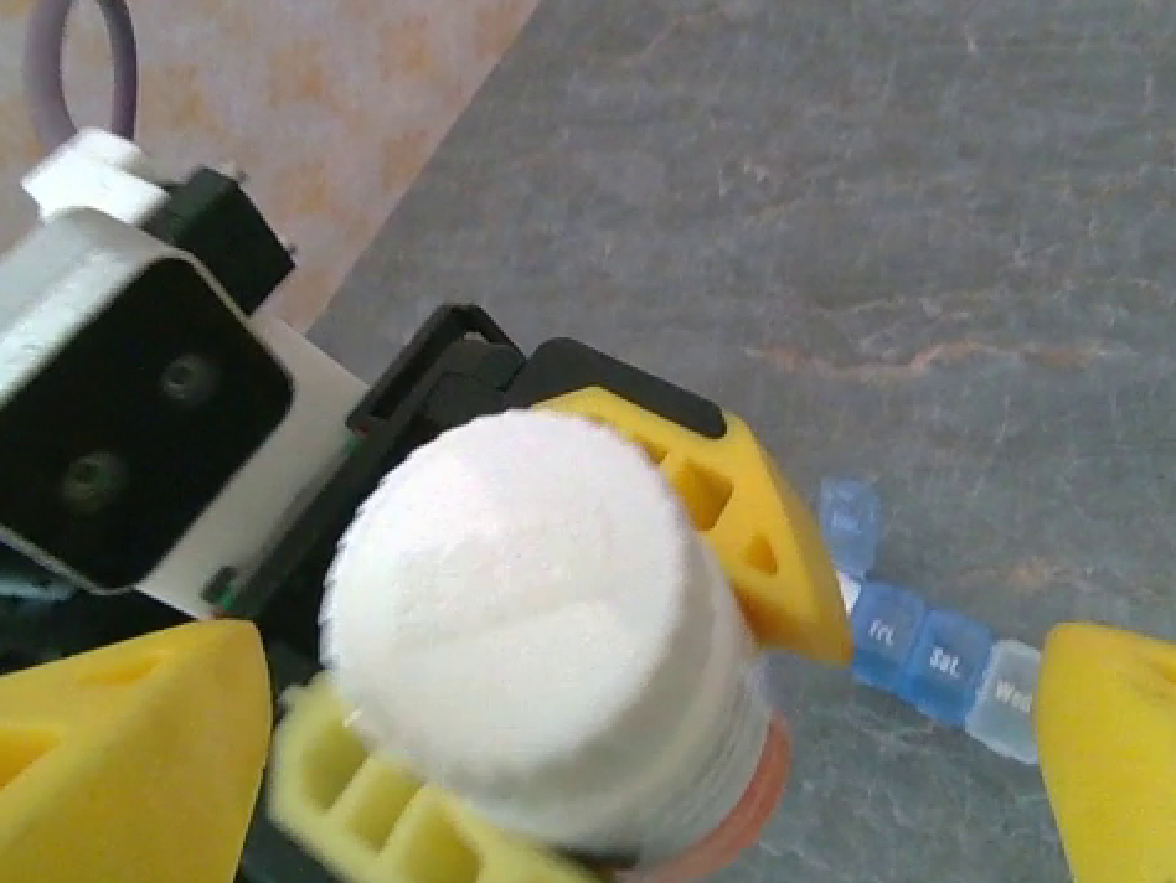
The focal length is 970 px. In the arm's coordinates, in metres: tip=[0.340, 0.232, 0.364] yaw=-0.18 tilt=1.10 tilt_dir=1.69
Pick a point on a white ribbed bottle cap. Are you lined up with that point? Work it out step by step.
White ribbed bottle cap: at (522, 599)
Spot straight below the gripper: (667, 674)
Error right in the image ≈ -0.014 m
Error up in the image ≈ 0.009 m
Image right, in the arm's axes = (cos(yaw), sin(yaw)) = (cos(-0.18), sin(-0.18)) = (0.984, -0.179)
Image up, in the arm's axes = (-sin(yaw), cos(yaw)) = (0.179, 0.984)
Move = error right × image right + error up × image up = -0.014 × (0.984, -0.179) + 0.009 × (0.179, 0.984) = (-0.012, 0.011) m
Target = tip + move = (0.340, 0.232) + (-0.012, 0.011) = (0.328, 0.243) m
Distance to move = √((-0.012)² + 0.011²) = 0.016 m
Lined up (within 0.02 m)? 0.016 < 0.02, so yes
